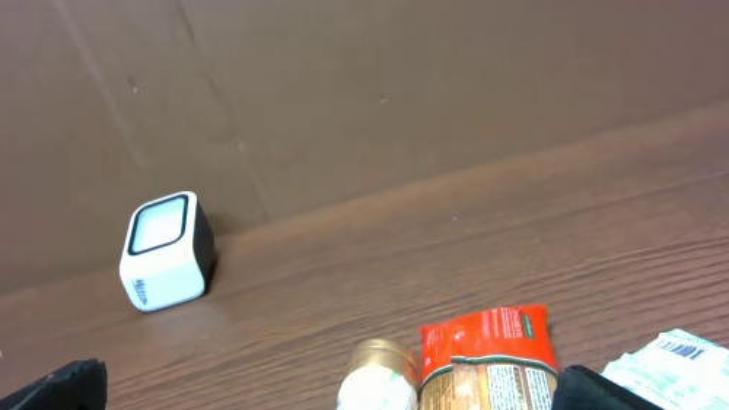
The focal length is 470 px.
the barcode at x=688, y=352 L-R distance from jaws: right 20.3cm
fingers to the barcode at x=688, y=352 forward along the approach axis: 13.9cm
